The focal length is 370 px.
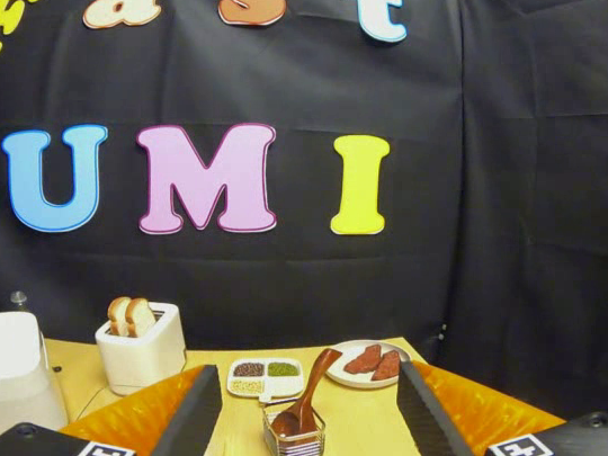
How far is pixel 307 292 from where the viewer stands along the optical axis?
0.999 m

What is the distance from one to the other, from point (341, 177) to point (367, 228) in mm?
181

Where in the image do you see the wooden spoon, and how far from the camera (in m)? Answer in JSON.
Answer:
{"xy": [303, 402], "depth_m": 0.485}

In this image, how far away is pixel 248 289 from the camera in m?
0.961

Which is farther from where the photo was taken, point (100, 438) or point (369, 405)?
point (369, 405)

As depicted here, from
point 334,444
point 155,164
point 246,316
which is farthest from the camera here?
point 246,316

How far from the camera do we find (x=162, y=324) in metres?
0.681

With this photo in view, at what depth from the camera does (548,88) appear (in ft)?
2.520

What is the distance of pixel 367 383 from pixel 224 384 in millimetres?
298

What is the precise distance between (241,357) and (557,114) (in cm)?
110.0

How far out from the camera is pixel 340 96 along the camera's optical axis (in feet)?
3.143

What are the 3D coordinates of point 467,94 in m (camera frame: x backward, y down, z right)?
(-1.052, -0.508, 0.558)

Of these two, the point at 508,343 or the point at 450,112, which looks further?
the point at 450,112

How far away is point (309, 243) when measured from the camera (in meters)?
0.982

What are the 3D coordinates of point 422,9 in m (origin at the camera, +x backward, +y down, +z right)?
(-1.009, -0.877, 0.426)

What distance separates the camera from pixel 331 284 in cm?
101.3

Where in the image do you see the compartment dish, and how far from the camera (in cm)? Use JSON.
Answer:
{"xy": [265, 375], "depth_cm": 72.5}

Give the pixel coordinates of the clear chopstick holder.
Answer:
[293, 445]

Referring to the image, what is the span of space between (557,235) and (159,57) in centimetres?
119.3

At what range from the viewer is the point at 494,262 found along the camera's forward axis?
96.5cm
